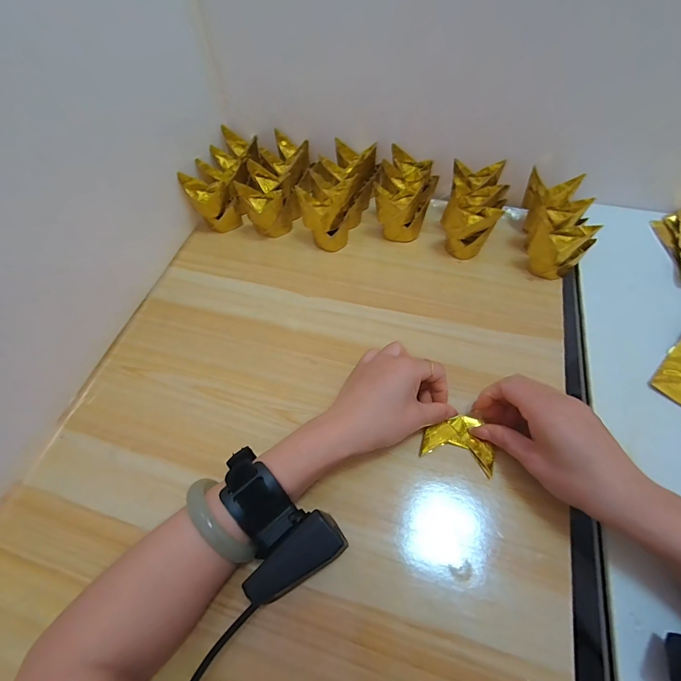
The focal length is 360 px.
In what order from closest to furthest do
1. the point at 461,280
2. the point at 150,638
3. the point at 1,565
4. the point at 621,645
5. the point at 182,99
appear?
the point at 150,638
the point at 621,645
the point at 1,565
the point at 461,280
the point at 182,99

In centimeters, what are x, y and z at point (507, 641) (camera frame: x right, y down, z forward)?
(11.3, 20.4, 23.5)

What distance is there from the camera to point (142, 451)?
315mm

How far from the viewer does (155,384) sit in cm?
35.2

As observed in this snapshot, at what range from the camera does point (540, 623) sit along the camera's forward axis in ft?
0.78

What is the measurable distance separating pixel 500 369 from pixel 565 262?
0.15 metres

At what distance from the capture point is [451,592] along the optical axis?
0.829ft

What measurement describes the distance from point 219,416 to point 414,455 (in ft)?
0.59

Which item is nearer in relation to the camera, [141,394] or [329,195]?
[141,394]

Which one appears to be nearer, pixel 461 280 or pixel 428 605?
pixel 428 605

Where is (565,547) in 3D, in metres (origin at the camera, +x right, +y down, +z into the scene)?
(0.166, 0.153, 0.259)

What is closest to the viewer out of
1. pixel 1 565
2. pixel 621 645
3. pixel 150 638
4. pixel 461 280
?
pixel 150 638

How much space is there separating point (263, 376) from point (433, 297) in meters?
0.20

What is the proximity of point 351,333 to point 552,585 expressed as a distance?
26.0 cm

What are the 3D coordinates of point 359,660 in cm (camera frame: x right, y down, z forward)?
(1.2, 21.2, 22.9)

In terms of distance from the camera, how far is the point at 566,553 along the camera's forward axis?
0.842 feet

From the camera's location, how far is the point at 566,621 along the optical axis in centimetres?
23.6

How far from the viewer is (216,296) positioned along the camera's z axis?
414 mm

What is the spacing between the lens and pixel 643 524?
0.21m

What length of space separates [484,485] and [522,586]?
0.07 meters

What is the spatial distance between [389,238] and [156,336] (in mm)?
294

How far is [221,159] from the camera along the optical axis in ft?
1.56

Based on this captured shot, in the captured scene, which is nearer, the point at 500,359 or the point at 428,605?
the point at 428,605
